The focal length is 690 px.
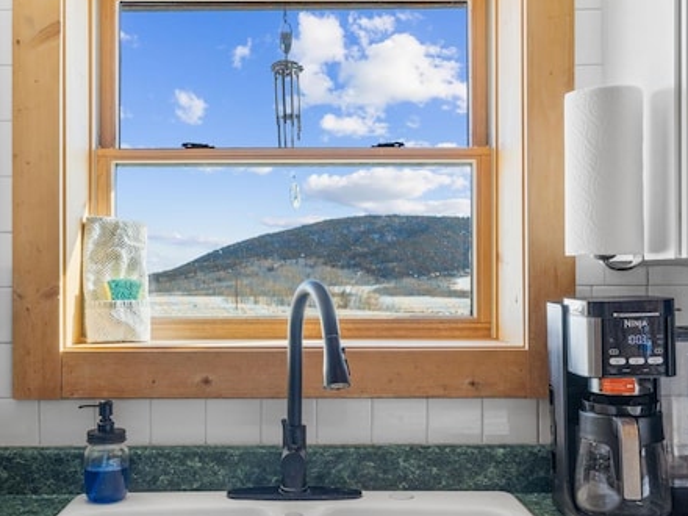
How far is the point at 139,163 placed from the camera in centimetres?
163

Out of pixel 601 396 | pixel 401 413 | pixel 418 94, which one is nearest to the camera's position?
pixel 601 396

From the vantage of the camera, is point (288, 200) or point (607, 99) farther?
point (288, 200)

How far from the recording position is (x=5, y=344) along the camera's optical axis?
54.9 inches

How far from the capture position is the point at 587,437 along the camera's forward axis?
1.20 metres

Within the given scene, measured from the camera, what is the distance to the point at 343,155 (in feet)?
5.40

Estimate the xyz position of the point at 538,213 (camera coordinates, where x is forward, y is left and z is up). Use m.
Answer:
(1.46, -0.40, 0.09)

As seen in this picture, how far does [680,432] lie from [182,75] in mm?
1339

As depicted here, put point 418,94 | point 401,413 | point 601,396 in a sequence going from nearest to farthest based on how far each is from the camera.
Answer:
point 601,396, point 401,413, point 418,94

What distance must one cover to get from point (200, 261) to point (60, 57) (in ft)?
1.81

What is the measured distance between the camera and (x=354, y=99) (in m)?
1.71

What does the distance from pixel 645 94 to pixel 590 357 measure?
50cm

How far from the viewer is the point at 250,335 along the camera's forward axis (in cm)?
164

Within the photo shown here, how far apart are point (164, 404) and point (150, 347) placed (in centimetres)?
12

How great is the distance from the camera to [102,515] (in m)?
1.25

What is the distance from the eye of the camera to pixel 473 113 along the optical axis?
1706 mm

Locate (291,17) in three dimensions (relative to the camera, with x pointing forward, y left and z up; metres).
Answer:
(1.71, 0.13, 0.59)

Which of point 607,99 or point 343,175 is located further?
point 343,175

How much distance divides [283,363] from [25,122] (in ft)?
2.40

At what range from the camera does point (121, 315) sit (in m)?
1.47

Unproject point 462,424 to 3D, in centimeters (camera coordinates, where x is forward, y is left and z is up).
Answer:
(146, -25, -35)

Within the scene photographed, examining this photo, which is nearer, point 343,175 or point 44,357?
point 44,357

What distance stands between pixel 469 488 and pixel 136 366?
2.39 feet
